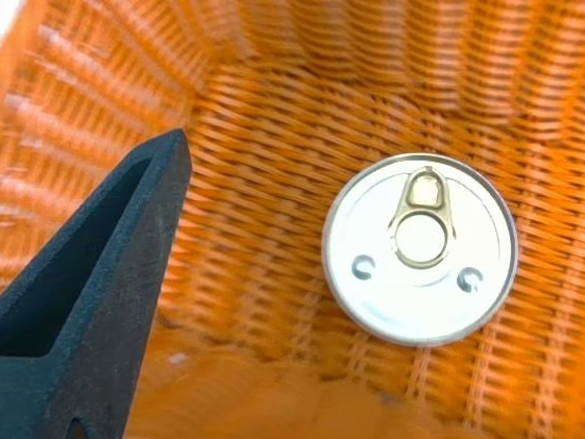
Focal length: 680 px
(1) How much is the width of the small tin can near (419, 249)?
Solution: 7 centimeters
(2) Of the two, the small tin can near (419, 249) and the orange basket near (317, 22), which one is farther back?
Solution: the orange basket
